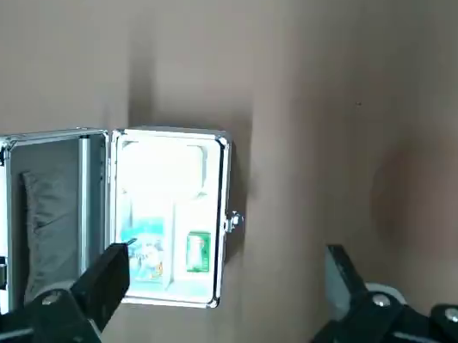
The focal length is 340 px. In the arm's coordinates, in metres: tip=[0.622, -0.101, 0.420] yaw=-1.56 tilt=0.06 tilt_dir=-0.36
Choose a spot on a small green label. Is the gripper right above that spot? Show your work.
Small green label: at (198, 244)
Spot straight below the gripper: (241, 153)
Error right in the image ≈ -0.063 m
Error up in the image ≈ -0.126 m
Image right, in the arm's axes = (cos(yaw), sin(yaw)) = (cos(-1.56), sin(-1.56)) = (0.011, -1.000)
Image up, in the arm's axes = (-sin(yaw), cos(yaw)) = (1.000, 0.011)
Move = error right * image right + error up * image up = -0.063 * (0.011, -1.000) + (-0.126) * (1.000, 0.011) = (-0.127, 0.062) m
New position = tip + move = (0.622, -0.101) + (-0.127, 0.062) = (0.495, -0.039) m
Distance to move = sqrt((-0.127)^2 + 0.062^2) = 0.141 m
Lined up (within 0.02 m)? 0.141 >= 0.02, so no
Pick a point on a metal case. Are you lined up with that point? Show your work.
Metal case: at (177, 222)
Spot straight below the gripper: (241, 153)
Error right in the image ≈ -0.094 m
Error up in the image ≈ -0.093 m
Image right, in the arm's axes = (cos(yaw), sin(yaw)) = (cos(-1.56), sin(-1.56)) = (0.011, -1.000)
Image up, in the arm's axes = (-sin(yaw), cos(yaw)) = (1.000, 0.011)
Move = error right * image right + error up * image up = -0.094 * (0.011, -1.000) + (-0.093) * (1.000, 0.011) = (-0.094, 0.093) m
New position = tip + move = (0.622, -0.101) + (-0.094, 0.093) = (0.528, -0.008) m
Distance to move = sqrt((-0.094)^2 + 0.093^2) = 0.132 m
Lined up (within 0.02 m)? 0.132 >= 0.02, so no
